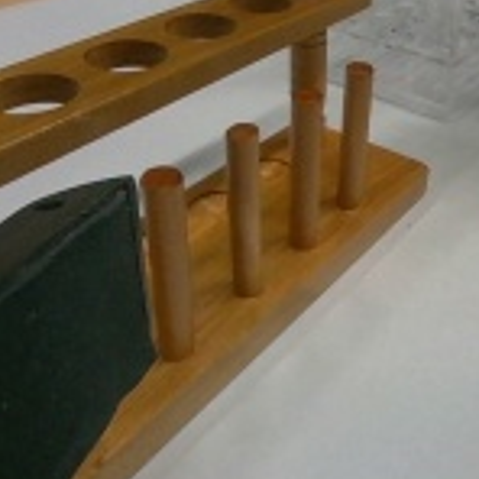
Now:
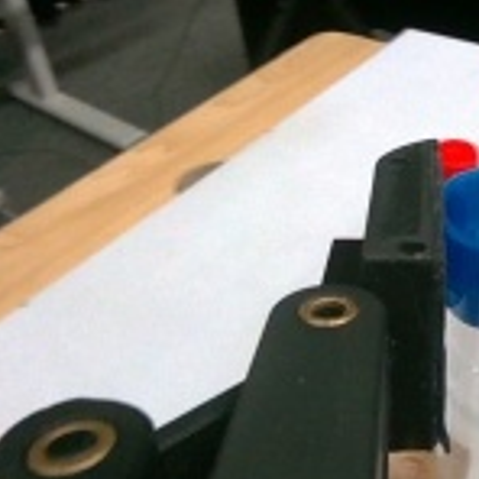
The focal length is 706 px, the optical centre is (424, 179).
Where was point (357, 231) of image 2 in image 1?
hidden
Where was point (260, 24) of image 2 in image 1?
out of view
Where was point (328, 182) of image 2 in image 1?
out of view
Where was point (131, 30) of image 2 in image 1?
out of view
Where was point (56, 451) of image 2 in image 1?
on the gripper
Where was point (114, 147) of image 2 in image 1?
hidden
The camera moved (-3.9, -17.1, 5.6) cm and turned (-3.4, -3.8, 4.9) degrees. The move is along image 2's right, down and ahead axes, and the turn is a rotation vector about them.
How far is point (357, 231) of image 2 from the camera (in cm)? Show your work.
Same point in image 1: hidden, so can't triangulate
Depth ≈ 42.2 cm
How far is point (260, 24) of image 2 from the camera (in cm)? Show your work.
Same point in image 1: out of view, so can't triangulate
Depth ≈ 156.7 cm
